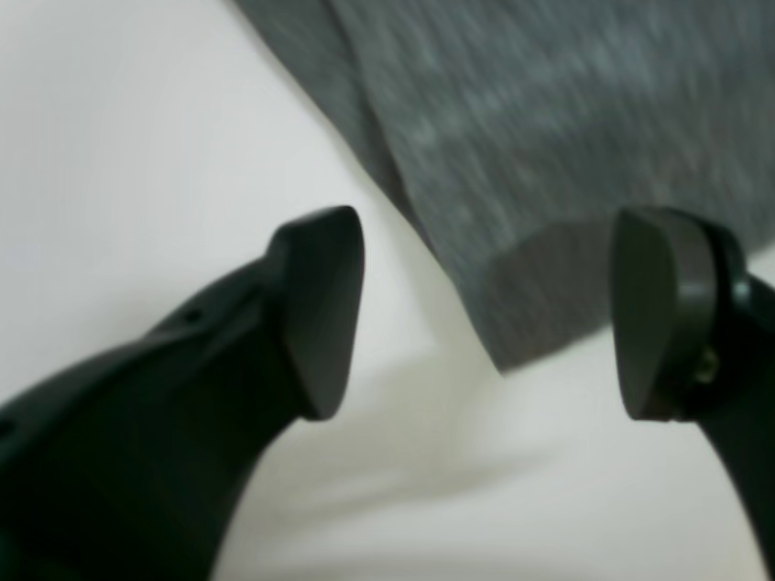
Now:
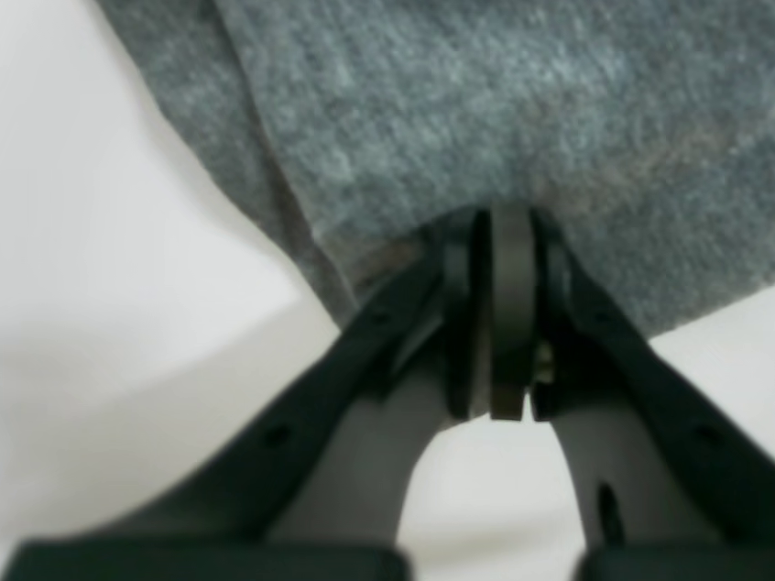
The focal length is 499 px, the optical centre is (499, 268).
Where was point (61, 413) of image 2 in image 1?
hidden
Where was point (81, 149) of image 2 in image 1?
[259, 130]
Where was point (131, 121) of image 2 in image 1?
[292, 108]
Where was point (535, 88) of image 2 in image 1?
[588, 68]
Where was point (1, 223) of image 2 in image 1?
[205, 185]
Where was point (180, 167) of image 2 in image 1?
[326, 141]
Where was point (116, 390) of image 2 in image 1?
hidden
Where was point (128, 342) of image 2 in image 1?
hidden
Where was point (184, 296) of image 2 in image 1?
hidden
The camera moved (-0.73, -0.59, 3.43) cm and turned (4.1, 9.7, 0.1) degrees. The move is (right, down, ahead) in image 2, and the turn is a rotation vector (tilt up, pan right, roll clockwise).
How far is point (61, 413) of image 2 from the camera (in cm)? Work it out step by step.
Match in image 1: hidden, so can't triangulate
Estimated depth ≈ 14.3 cm
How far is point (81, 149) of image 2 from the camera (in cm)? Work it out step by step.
Match in image 1: (259, 130)
Lens distortion: small
Corrected for the turn = (259, 130) rotated by (-4.1, -9.7, -0.1) degrees = (150, 156)
Shift in x = 150 - 81 = 69 px
Pixels from centre = 150 - 499 = -349 px
Depth = (focal length × move right - pixels from centre × move ahead) / shift = (499 × (-0.73) - (-349) × 3.43) / 69 = (-364.27 - (-1197.07)) / 69 = 832.8 / 69 = 12.1 cm
